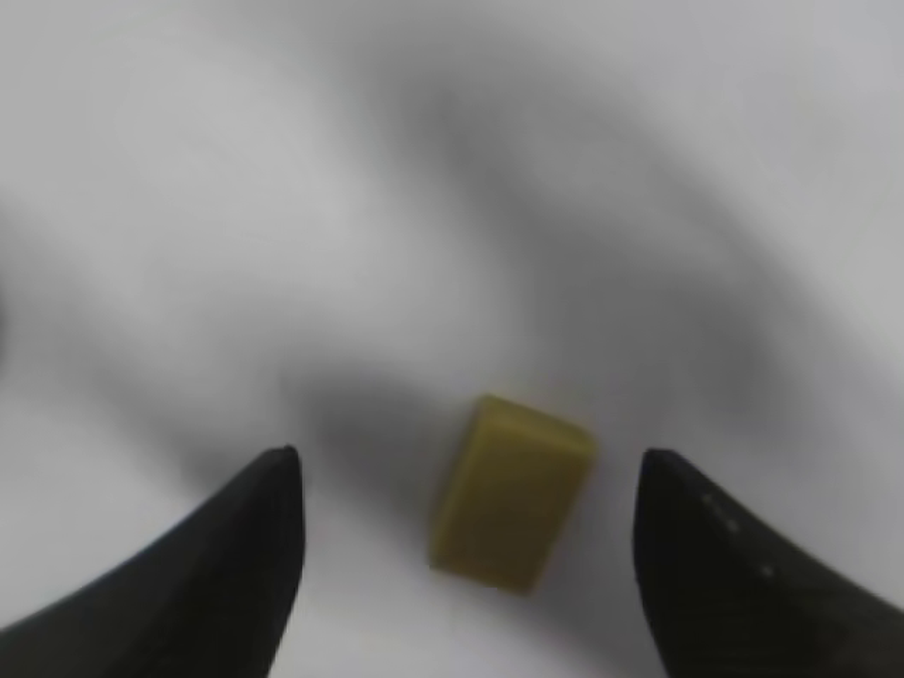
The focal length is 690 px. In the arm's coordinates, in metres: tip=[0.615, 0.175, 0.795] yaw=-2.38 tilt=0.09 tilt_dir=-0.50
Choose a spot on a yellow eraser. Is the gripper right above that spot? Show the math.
Yellow eraser: pixel (509, 489)
Going straight down, the gripper lands at: (465, 478)
Error right in the image ≈ 0.008 m
Error up in the image ≈ -0.002 m
Image right, in the arm's axes = (cos(yaw), sin(yaw)) = (cos(-2.38), sin(-2.38)) = (-0.724, -0.690)
Image up, in the arm's axes = (-sin(yaw), cos(yaw)) = (0.690, -0.724)
Move = error right * image right + error up * image up = 0.008 * (-0.724, -0.690) + (-0.002) * (0.690, -0.724) = (-0.007, -0.004) m
New position = tip + move = (0.615, 0.175) + (-0.007, -0.004) = (0.608, 0.171) m
Distance to move = sqrt((-0.007)^2 + (-0.004)^2) = 0.008 m
Lined up (within 0.02 m)? 0.008 < 0.02, so yes
